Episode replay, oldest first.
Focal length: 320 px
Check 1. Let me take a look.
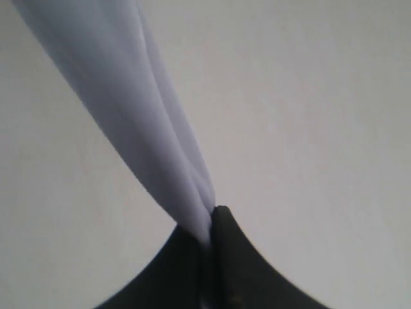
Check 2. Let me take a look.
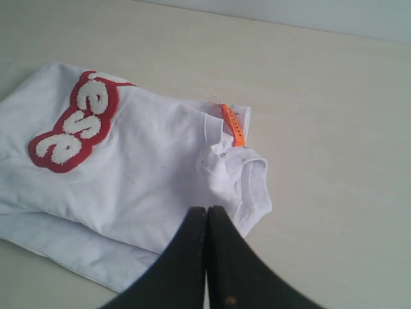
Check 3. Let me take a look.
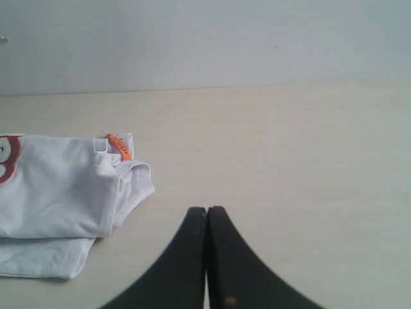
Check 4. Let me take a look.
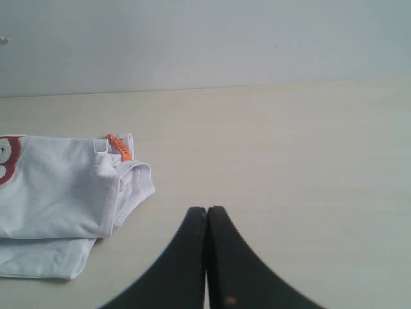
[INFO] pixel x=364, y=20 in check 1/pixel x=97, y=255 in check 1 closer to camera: pixel x=97, y=255 in check 1
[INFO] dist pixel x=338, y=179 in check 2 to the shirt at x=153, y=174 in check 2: 19.5 cm
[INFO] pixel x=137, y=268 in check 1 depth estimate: 37.6 cm
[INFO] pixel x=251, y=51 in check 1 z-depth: 40.8 cm
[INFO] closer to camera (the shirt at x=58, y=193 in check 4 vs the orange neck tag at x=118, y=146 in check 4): the shirt
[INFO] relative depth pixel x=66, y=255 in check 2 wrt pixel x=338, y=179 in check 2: -5.2 cm
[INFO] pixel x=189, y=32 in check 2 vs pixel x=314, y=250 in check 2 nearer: pixel x=314, y=250 in check 2
